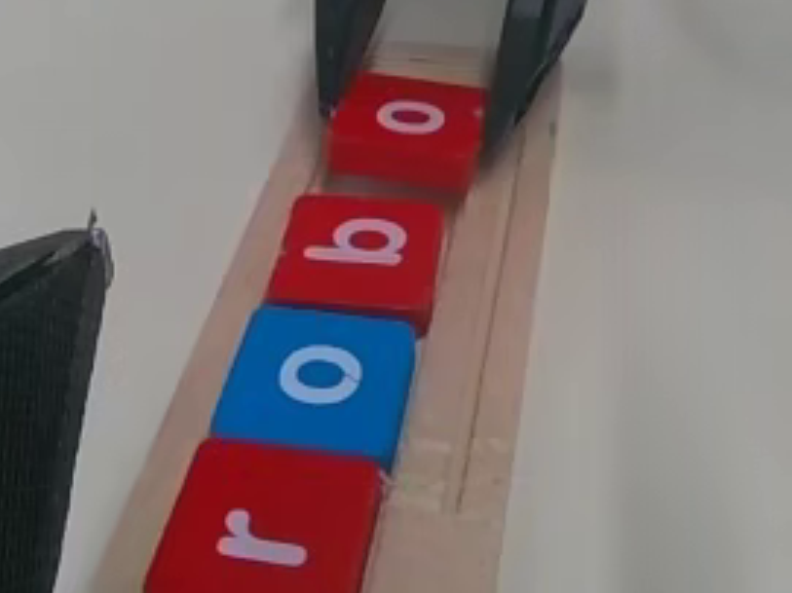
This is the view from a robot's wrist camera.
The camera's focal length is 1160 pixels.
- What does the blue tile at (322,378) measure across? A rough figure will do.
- Approx. 30 mm
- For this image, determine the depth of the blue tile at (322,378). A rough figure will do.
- Approx. 199 mm
